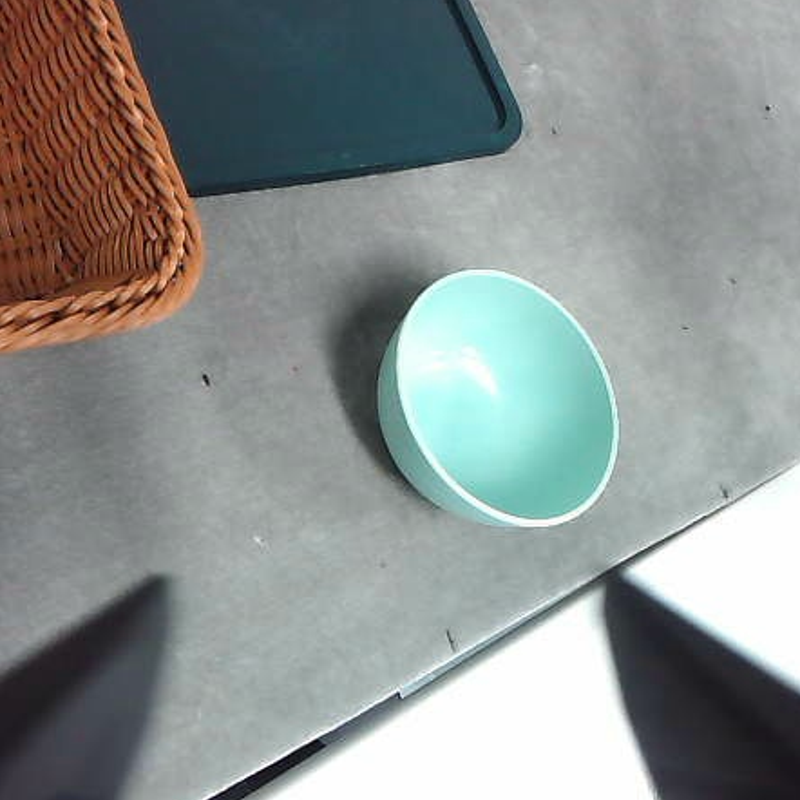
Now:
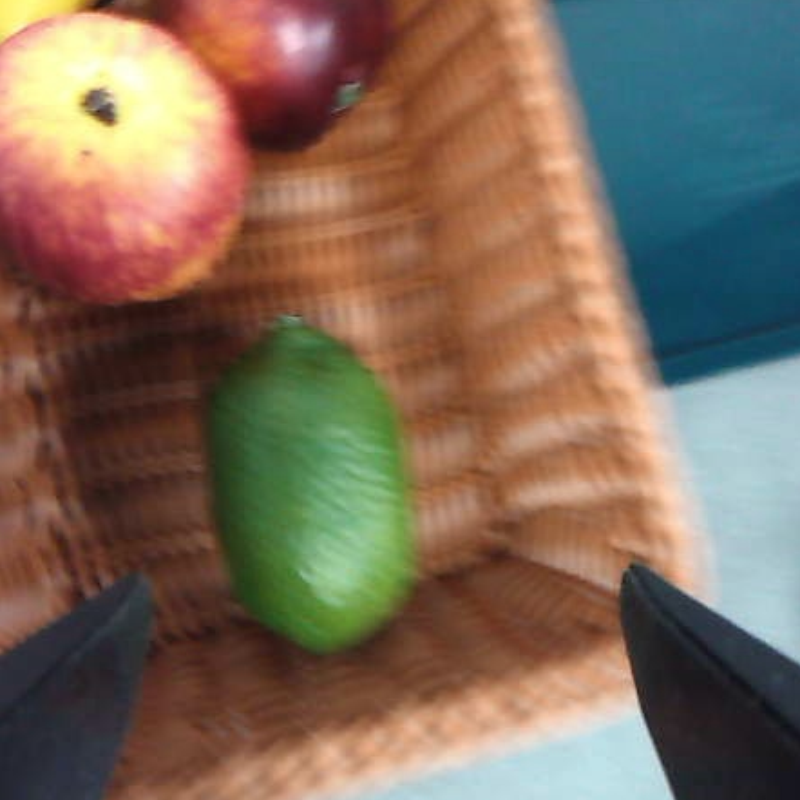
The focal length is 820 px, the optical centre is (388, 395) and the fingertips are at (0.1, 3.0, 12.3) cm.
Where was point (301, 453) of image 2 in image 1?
out of view
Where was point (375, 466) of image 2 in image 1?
out of view
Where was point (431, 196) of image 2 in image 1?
out of view
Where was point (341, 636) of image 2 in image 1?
out of view
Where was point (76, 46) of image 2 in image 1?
out of view
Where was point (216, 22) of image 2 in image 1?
out of view
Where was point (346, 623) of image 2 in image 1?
out of view
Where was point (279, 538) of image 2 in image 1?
out of view
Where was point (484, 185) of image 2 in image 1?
[36, 4]
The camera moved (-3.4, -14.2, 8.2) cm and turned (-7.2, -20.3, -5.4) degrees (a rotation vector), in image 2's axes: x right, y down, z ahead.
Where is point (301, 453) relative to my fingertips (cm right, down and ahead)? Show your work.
In image 1: out of view, so can't triangulate
Depth by eye ≈ 20.1 cm
Right of the camera = (x − centre x) × depth ÷ focal length = (301 − 388) × 20.1 ÷ 820 = -2.1 cm
Down from the camera = (y − centre y) × depth ÷ focal length = (453 − 395) × 20.1 ÷ 820 = 1.4 cm
Offset = (right, down, depth) − fingertips = (-2.1, 1.4, 20.1) − (0.1, 3.0, 12.3) = (-2.2, -1.6, 7.8) cm
Would the fingertips close on that exact spot? no
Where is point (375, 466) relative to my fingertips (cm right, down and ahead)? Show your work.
In image 1: out of view, so can't triangulate
Depth by eye ≈ 20.7 cm
Right of the camera = (x − centre x) × depth ÷ focal length = (375 − 388) × 20.7 ÷ 820 = -0.3 cm
Down from the camera = (y − centre y) × depth ÷ focal length = (466 − 395) × 20.7 ÷ 820 = 1.8 cm
Offset = (right, down, depth) − fingertips = (-0.3, 1.8, 20.7) − (0.1, 3.0, 12.3) = (-0.4, -1.2, 8.4) cm
Would the fingertips close on that exact spot? no
